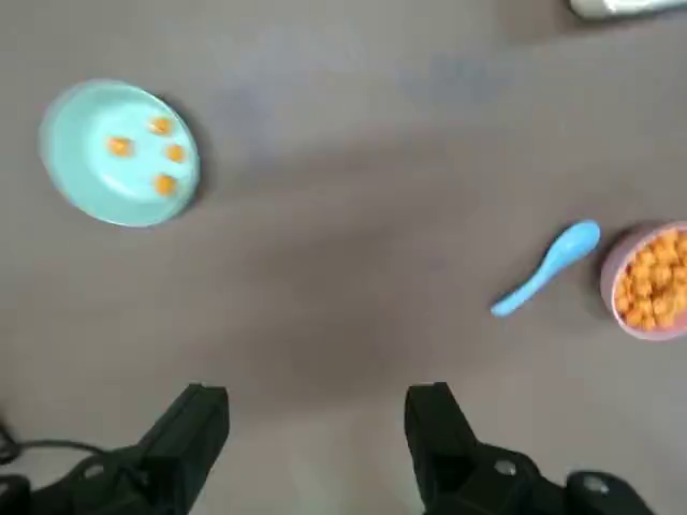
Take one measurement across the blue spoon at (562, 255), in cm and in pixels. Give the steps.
Actual span ≈ 14.7 cm
Endpoints: (503, 316), (596, 222)
Apparent span = √((596 - 503)² + (316 - 222)²) = 132 px
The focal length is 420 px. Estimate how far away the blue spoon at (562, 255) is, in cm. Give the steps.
Depth = focal length × actual span / apparent span = 420 × 14.7 / 132 = 46.8 cm
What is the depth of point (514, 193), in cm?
45.2
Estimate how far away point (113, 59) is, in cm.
36.6
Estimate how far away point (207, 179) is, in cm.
40.9
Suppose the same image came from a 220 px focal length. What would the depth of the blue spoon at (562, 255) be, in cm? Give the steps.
Depth = focal length × actual span / apparent span = 220 × 14.7 / 132 = 24.5 cm
